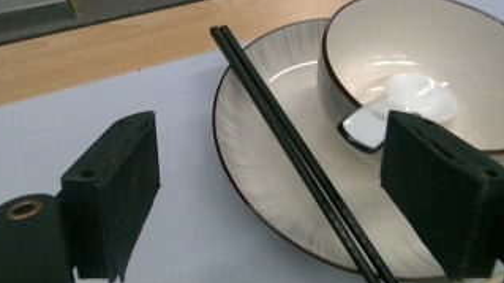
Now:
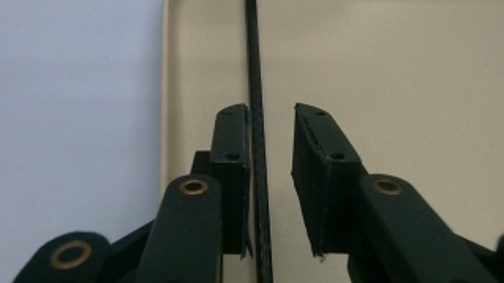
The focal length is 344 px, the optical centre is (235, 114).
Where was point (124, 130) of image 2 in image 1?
out of view
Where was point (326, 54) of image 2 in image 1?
out of view
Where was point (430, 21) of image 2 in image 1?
out of view
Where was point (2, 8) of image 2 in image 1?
out of view
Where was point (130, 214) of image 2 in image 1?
out of view
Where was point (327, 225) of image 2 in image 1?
on the gripper
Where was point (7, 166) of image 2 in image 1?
out of view
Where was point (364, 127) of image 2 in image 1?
out of view
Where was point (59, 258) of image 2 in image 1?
on the gripper
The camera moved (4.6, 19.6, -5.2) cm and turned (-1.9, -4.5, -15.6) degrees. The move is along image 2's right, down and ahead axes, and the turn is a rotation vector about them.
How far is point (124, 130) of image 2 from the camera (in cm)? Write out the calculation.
Same point in image 1: out of view, so can't triangulate
Estimated depth ≈ 14.4 cm
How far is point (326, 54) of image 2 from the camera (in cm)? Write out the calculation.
Same point in image 1: out of view, so can't triangulate
Estimated depth ≈ 18.1 cm
